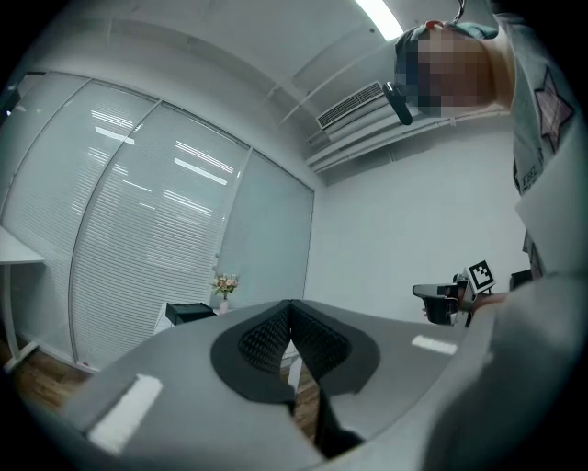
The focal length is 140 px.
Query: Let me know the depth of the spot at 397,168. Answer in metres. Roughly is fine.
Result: 1.57
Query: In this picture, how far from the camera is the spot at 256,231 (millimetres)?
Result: 1329
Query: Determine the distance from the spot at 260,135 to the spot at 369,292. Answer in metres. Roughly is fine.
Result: 2.25
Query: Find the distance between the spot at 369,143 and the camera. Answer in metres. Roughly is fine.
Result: 1.52
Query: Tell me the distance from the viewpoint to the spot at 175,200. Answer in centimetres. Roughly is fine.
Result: 86
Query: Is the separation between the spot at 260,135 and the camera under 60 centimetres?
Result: nope
